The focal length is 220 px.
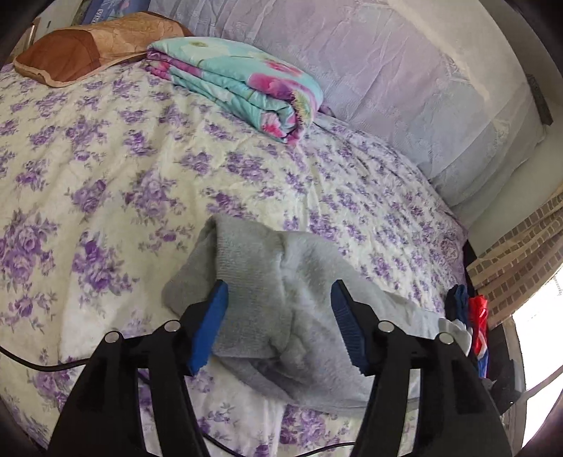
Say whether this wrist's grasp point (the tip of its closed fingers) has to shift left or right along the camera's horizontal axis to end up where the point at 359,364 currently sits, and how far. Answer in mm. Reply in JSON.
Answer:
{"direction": "right", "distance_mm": 30}

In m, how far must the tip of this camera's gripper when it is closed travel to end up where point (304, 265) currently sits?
0.044

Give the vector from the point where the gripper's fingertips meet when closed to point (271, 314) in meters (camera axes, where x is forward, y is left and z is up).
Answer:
(0.000, 0.005, -0.018)

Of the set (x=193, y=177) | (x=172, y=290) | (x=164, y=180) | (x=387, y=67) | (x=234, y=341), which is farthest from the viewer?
(x=387, y=67)

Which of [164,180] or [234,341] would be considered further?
[164,180]

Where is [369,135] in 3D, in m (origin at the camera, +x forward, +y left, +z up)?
(0.716, -0.346, 0.366)

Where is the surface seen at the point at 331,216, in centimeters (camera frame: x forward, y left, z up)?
(38.5, -9.6, 2.7)

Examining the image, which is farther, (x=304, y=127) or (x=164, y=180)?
(x=304, y=127)

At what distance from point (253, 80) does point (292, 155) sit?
0.590 feet

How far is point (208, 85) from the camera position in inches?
14.28

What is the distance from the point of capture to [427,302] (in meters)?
0.449

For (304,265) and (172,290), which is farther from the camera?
(304,265)

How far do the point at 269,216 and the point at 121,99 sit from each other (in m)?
0.312

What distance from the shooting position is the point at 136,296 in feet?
0.422

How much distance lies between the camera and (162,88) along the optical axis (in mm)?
313

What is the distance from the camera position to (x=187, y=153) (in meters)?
0.251

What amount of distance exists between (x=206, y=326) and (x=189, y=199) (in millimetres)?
167

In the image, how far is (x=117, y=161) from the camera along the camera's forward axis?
179mm

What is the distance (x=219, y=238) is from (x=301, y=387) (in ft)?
0.403

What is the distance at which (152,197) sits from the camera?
188 millimetres

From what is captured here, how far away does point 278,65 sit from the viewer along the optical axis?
49.8 cm

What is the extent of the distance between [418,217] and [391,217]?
0.199 metres

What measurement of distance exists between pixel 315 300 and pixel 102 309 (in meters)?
0.156

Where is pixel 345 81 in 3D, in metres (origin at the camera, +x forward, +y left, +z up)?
(0.622, -0.239, 0.546)

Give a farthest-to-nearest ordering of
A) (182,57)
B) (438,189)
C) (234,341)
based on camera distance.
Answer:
(438,189) → (182,57) → (234,341)

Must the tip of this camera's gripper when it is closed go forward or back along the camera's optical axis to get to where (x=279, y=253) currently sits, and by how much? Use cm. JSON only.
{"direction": "forward", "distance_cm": 2.8}

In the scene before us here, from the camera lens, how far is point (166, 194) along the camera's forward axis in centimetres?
20.1
